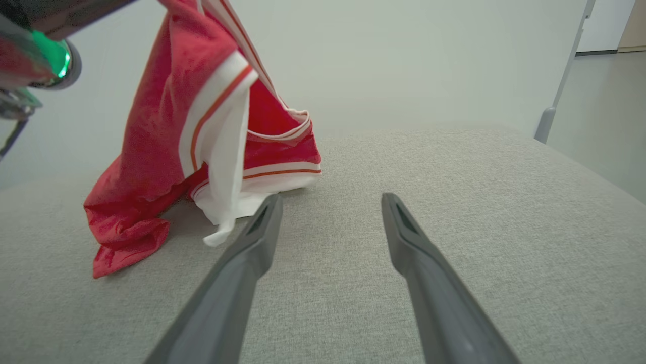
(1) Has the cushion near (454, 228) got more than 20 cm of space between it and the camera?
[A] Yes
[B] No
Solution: [A] Yes
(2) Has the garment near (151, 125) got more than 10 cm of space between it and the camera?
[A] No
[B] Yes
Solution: [B] Yes
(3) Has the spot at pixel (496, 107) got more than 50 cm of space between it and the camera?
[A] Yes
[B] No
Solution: [A] Yes
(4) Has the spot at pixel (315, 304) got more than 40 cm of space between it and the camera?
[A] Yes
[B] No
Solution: [B] No
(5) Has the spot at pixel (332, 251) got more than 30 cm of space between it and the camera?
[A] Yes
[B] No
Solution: [B] No
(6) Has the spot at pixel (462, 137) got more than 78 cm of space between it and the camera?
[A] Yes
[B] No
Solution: [B] No
